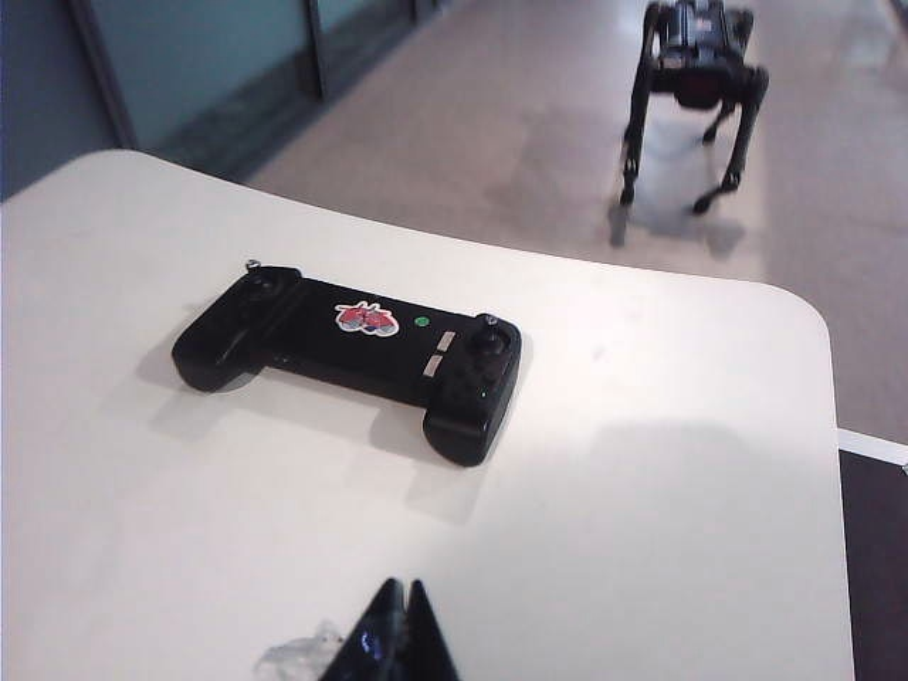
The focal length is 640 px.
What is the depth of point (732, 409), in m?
0.43
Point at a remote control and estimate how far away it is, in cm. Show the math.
Position in the image: (446, 362)
Endpoints: (206, 311), (508, 399)
Size in the image = sqrt((508 - 206)**2 + (399 - 311)**2) = 315 px
Actual size ~ 21.2 cm
Depth = focal length * actual size / size in the image = 640 * 21.2 / 315 = 43.1 cm
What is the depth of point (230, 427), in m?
0.41
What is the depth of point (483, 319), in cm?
43.5
